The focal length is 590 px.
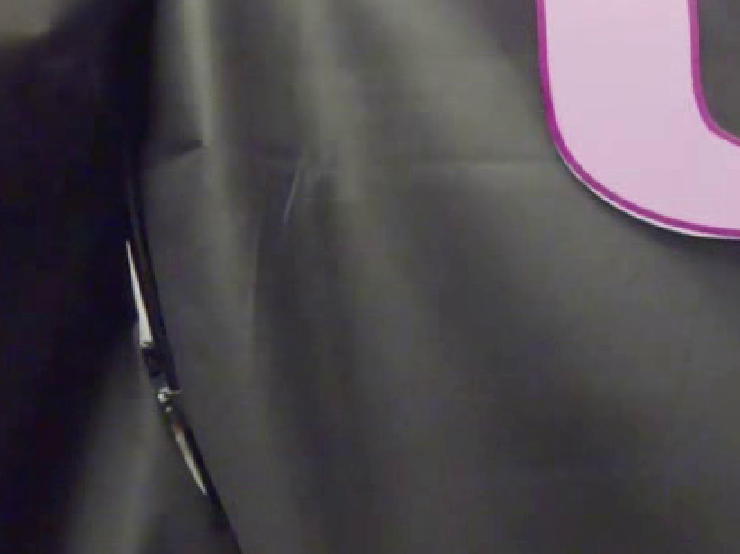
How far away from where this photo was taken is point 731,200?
0.265 meters

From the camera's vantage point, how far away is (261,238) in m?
0.333

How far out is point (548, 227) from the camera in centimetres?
30.2

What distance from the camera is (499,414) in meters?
0.317

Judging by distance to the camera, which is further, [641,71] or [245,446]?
[245,446]

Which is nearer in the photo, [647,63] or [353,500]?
[647,63]

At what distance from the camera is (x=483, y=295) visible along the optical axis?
31.5 centimetres

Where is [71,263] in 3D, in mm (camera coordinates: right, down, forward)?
(-167, -18, 300)

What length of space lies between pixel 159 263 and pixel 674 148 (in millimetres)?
282

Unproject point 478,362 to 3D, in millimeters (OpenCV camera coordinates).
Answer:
(59, 54, 318)

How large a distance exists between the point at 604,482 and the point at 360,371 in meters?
0.162

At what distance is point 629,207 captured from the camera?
285 millimetres

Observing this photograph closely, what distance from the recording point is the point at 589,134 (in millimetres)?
284

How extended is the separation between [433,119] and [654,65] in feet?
0.395

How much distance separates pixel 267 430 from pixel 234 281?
0.330ft

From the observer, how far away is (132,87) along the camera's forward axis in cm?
32.0

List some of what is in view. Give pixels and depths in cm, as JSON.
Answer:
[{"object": "black cloth wall", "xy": [425, 331], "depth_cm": 32.4}]
